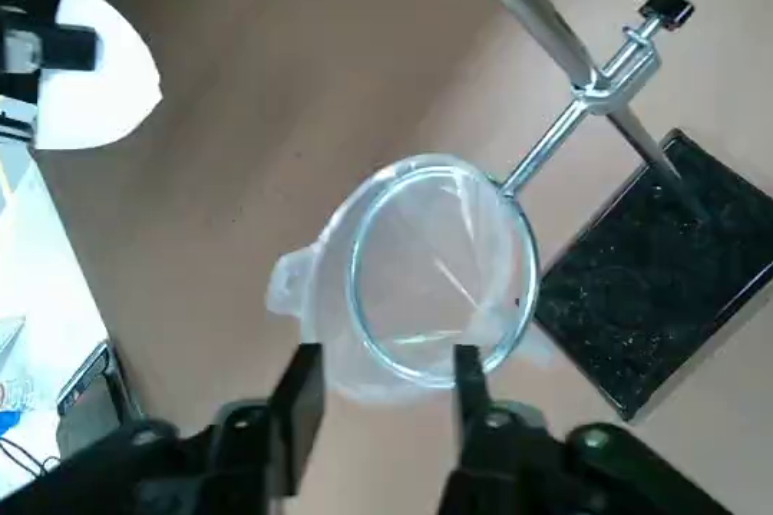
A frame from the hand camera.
### How far must you still advance to be level with the funnel at [334, 277]? Give it in cm. Spell it out.
Six centimetres

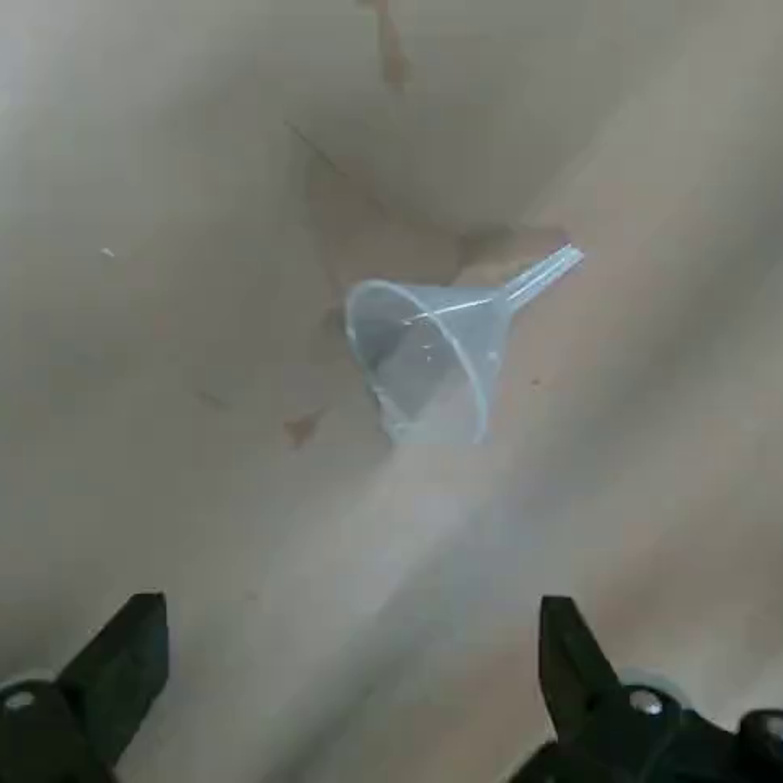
### How far must you still advance to be level with the funnel at [429, 349]? Give it in cm. Spell it out.
Nineteen centimetres

